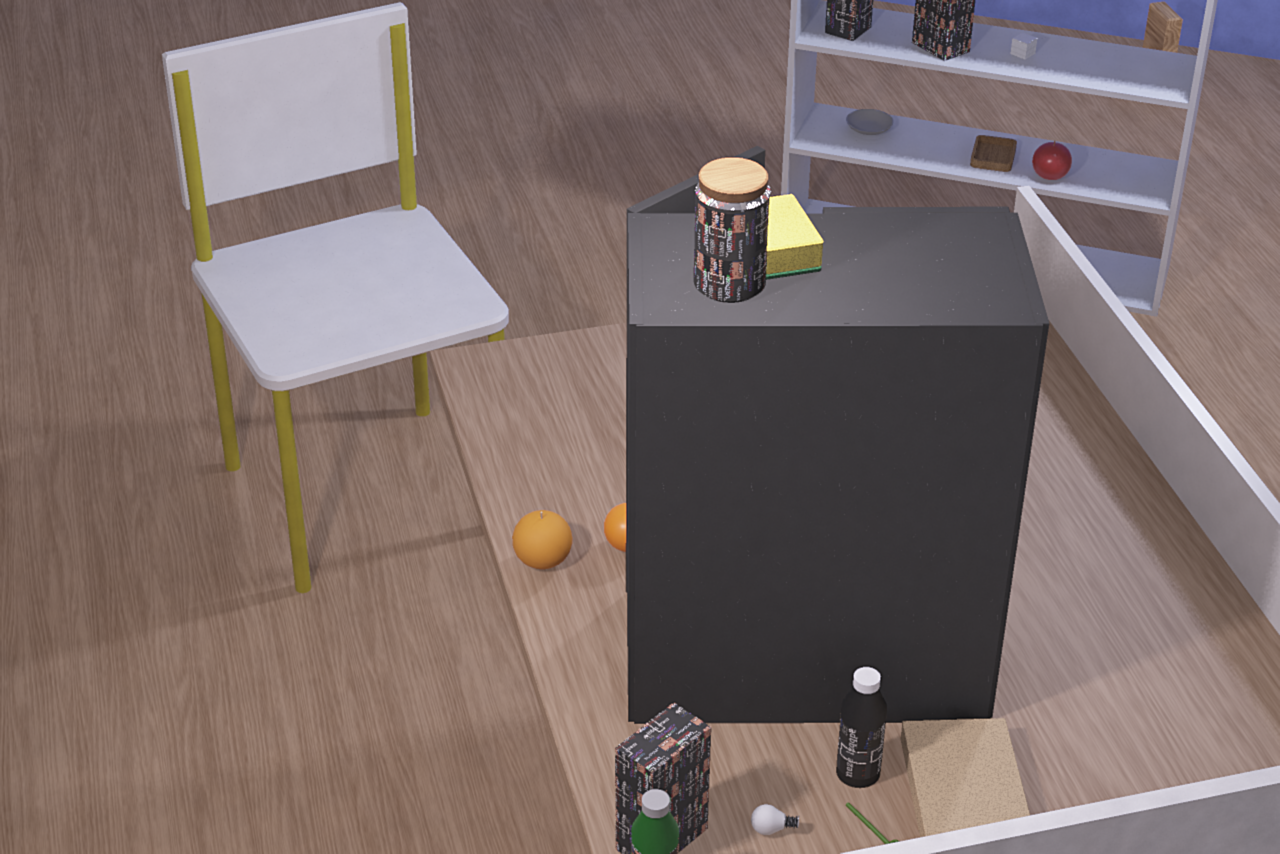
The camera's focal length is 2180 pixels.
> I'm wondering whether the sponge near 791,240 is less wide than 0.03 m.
nope
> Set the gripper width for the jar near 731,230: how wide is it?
0.08 m
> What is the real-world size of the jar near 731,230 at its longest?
0.15 m
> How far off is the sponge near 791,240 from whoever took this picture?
2.37 m
